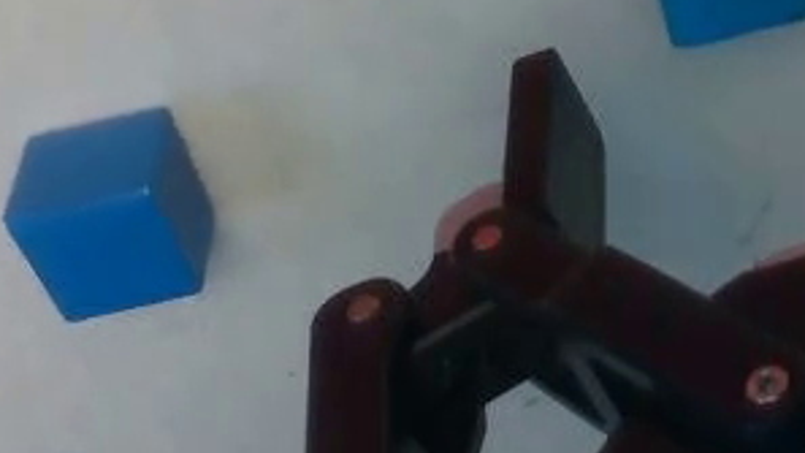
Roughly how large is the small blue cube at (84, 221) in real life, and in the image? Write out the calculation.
Real size ≈ 4.1 cm
Edges: (15, 237), (208, 193)
Apparent size = √((208 − 15)² + (237 − 193)²) = 198 px
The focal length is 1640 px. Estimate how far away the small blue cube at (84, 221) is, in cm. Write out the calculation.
Distance = focal length × real size ÷ apparent size = 1640 × 4.1 ÷ 198 = 34.0 cm
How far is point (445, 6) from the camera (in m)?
0.333
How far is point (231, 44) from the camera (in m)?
0.333
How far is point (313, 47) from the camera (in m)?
0.336
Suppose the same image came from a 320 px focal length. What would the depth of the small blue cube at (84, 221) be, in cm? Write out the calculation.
Distance = focal length × real size ÷ apparent size = 320 × 4.1 ÷ 198 = 6.6 cm
